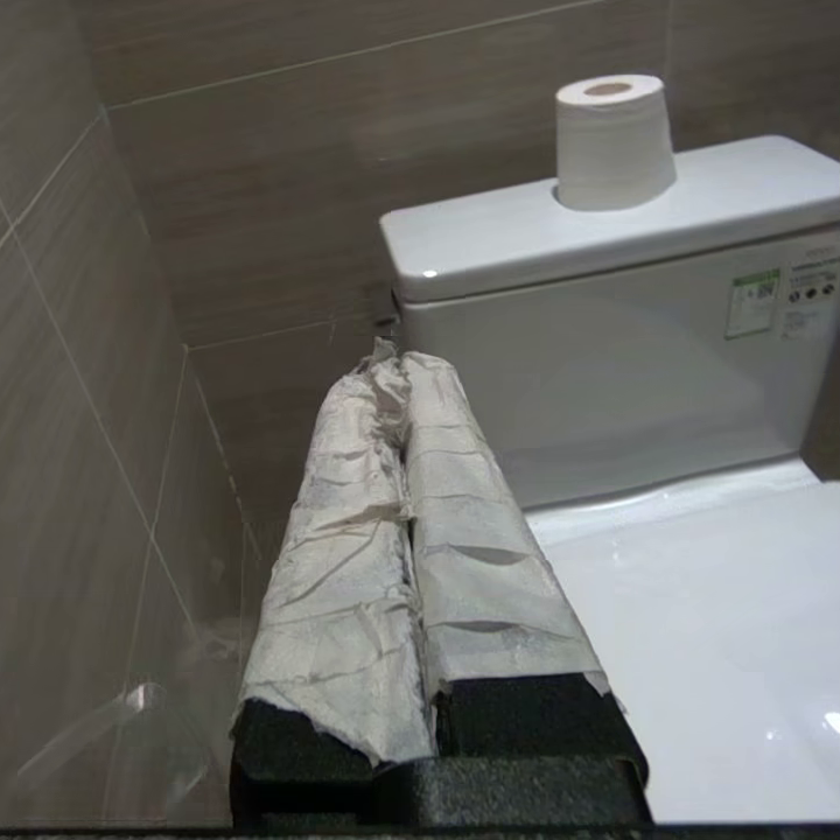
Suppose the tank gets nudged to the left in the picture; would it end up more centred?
yes
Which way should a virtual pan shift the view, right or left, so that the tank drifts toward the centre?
right
